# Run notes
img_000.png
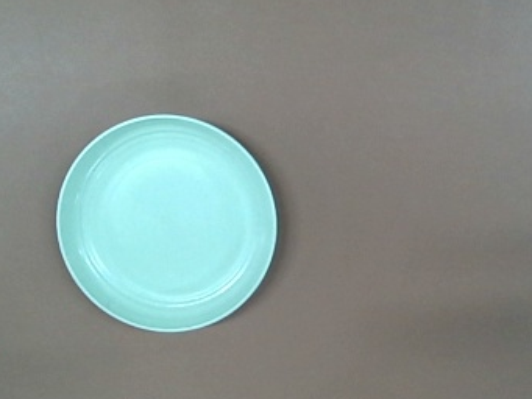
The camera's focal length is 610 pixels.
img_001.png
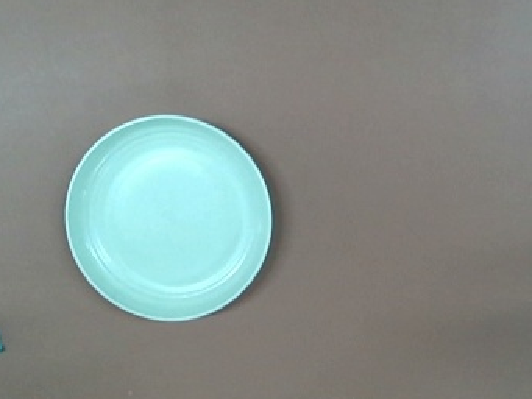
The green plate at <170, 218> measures 0.201 m across.
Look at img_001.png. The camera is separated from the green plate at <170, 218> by 0.596 m.
